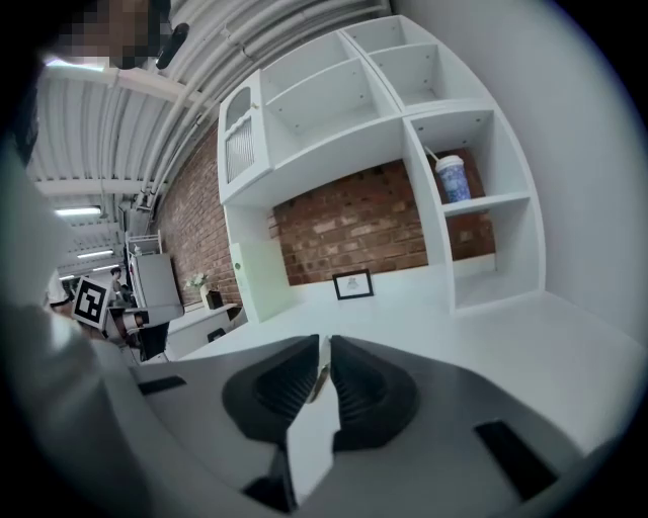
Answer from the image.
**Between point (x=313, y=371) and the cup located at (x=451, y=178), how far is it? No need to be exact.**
approx. 0.53 metres

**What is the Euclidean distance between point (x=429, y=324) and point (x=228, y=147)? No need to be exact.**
approx. 0.95 metres

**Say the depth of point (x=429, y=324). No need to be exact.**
approx. 0.30 metres

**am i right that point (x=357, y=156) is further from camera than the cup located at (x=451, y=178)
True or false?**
true

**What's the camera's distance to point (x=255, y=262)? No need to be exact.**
approx. 0.58 metres

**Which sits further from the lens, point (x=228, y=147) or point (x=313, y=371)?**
point (x=228, y=147)

